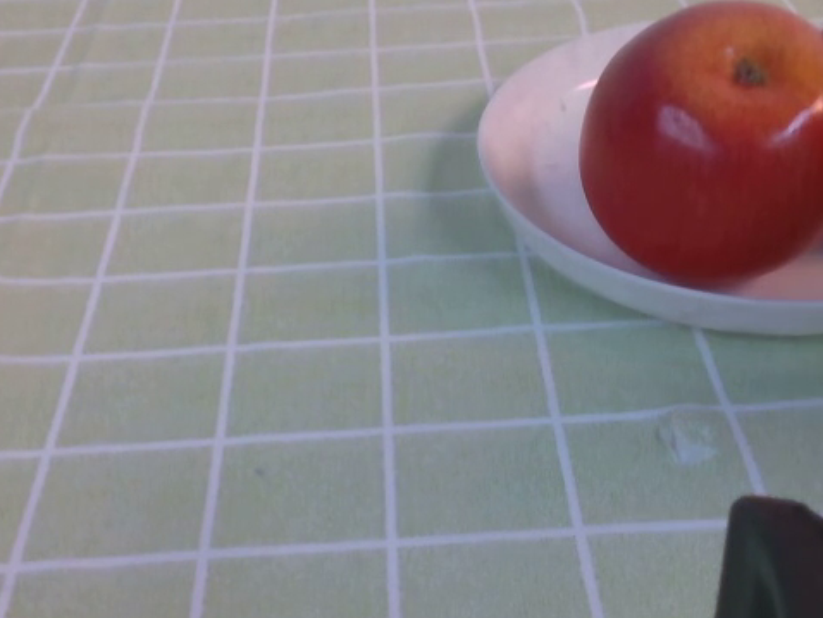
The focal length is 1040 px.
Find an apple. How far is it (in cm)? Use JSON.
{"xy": [720, 150], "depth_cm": 27.9}
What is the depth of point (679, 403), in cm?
29.7
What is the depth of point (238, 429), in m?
0.30
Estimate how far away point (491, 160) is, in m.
0.37
